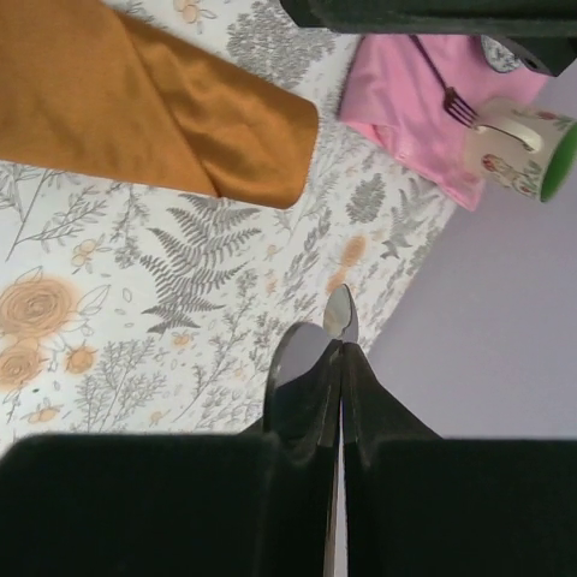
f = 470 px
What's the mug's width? 0.093 m, roughly.
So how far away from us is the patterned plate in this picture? The camera is 0.516 m from the patterned plate.
